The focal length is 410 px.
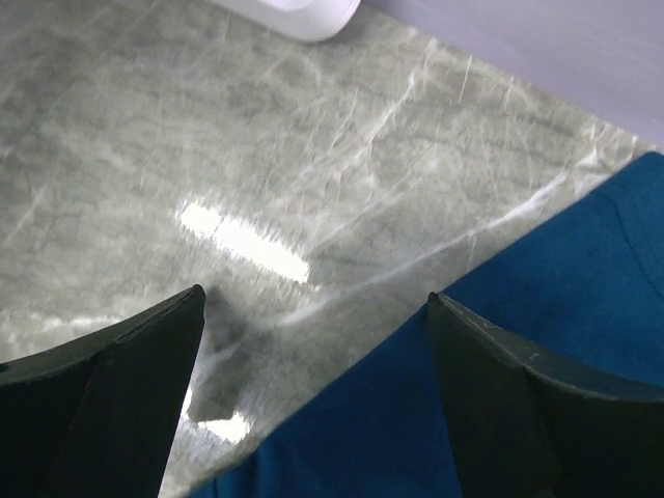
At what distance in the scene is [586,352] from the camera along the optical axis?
0.151 metres

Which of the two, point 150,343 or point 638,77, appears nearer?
point 150,343

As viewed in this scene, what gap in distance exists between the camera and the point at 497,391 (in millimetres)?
87

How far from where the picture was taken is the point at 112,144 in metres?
0.160

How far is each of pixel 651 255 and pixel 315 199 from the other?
0.129 metres

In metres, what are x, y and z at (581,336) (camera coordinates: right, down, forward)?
(0.094, 0.032, 0.151)

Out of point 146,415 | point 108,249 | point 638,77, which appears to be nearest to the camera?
point 146,415

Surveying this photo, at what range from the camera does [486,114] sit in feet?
0.516

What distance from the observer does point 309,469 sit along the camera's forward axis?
15.1cm

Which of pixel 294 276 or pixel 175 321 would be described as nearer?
pixel 175 321

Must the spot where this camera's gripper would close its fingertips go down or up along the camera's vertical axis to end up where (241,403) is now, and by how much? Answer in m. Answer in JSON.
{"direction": "down", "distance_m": 0.040}

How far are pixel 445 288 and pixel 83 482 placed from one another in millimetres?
123

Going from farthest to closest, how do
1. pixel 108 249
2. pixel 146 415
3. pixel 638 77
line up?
pixel 108 249
pixel 638 77
pixel 146 415

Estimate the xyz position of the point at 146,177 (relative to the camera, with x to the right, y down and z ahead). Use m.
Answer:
(-0.072, -0.029, 0.159)

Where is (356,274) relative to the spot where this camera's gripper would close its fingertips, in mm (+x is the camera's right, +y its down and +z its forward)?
(16, -9, 6)

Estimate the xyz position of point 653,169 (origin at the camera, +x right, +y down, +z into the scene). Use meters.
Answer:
(0.124, -0.031, 0.154)

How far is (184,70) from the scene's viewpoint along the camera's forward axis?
0.528ft

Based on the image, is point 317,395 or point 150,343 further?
point 317,395

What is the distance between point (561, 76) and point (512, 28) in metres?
0.028

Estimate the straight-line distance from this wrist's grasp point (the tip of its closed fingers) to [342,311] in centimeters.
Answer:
1.3

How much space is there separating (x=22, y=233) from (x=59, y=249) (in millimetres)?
17

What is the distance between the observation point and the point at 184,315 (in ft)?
0.426

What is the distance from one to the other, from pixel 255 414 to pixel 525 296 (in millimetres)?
112

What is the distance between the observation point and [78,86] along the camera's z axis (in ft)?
0.531

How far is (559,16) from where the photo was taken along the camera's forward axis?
0.419 feet

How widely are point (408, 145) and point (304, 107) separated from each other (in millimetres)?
43

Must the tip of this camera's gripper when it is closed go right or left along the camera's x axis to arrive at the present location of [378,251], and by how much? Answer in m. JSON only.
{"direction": "right", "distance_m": 0.024}
